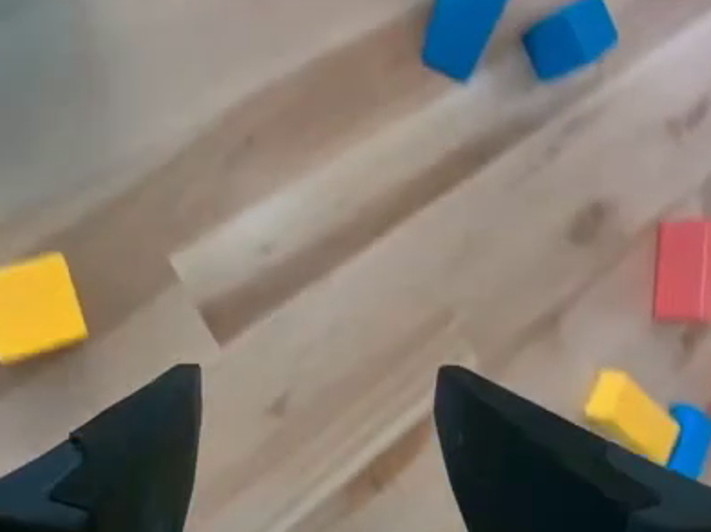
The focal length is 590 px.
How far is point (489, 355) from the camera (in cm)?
31.4
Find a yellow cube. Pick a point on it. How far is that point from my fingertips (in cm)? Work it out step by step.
Where the fingertips would meet: pixel (329, 395), depth ~ 11.0 cm
Yellow cube: pixel (28, 306), depth ~ 19.9 cm
Forward = object depth - fingertip depth = 19.9 - 11.0 = 8.9 cm
Right of the fingertips ~ -9.4 cm
Down from the fingertips ~ -1.4 cm
Total distance = sqrt(forward**2 + right**2 + down**2) = sqrt(8.9**2 + (-9.4)**2 + (-1.4)**2) = 13.0 cm
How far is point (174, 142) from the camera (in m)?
0.250
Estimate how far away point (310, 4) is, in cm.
27.1
